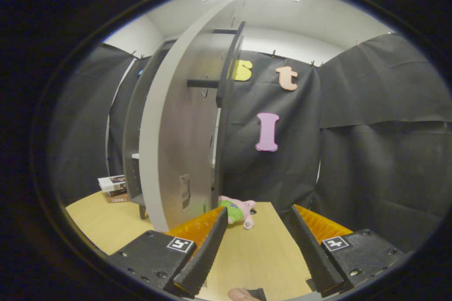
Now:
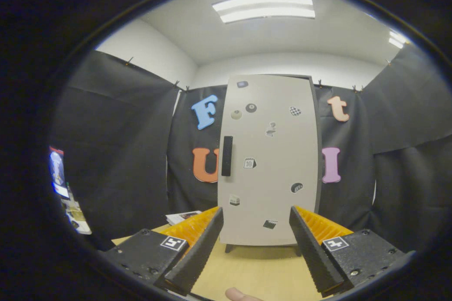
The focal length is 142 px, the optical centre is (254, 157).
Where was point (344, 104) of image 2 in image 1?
[294, 74]
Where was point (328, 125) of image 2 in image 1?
[270, 91]
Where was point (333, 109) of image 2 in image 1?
[280, 78]
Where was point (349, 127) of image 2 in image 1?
[296, 97]
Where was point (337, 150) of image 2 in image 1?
[276, 117]
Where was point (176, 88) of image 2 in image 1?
[132, 57]
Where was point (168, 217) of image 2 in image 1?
[99, 180]
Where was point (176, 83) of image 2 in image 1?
[133, 53]
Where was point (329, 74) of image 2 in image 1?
[287, 47]
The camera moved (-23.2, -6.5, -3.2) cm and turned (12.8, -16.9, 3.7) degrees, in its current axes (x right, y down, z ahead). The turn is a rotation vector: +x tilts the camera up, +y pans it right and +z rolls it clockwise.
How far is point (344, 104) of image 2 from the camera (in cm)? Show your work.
Match in image 1: (294, 74)
Lens distortion: too large to triangulate
Depth ≈ 106.4 cm
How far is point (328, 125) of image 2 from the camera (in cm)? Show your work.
Match in image 1: (270, 91)
Lens distortion: too large to triangulate
Depth ≈ 106.9 cm
